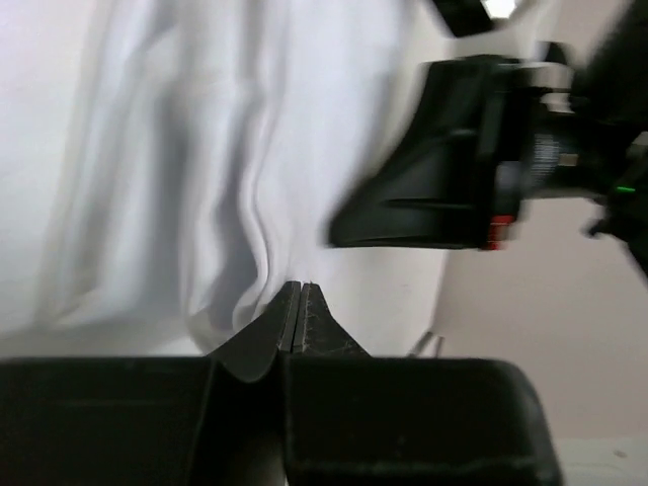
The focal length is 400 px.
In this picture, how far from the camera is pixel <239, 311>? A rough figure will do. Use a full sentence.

The estimated depth of pixel <239, 311> from the camera is 208 mm.

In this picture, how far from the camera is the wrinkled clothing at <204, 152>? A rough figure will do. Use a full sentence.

The camera sees the wrinkled clothing at <204, 152> at a depth of 161 mm.

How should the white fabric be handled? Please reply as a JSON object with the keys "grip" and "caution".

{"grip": "pinch a fold gently", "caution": "avoid pulling hard, so that the fabric does not tear or stretch"}

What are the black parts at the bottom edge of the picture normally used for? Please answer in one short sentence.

They are normally used for grasping and holding objects.

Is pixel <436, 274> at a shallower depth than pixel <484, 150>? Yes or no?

No

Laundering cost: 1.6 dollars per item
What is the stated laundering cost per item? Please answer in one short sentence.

The stated laundering cost is 1.6 dollars per item.

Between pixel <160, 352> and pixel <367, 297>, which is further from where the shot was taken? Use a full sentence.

When pixel <367, 297> and pixel <160, 352> are compared by camera distance, the farther is pixel <367, 297>.

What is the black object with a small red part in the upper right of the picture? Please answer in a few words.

A robotic arm with a gripper

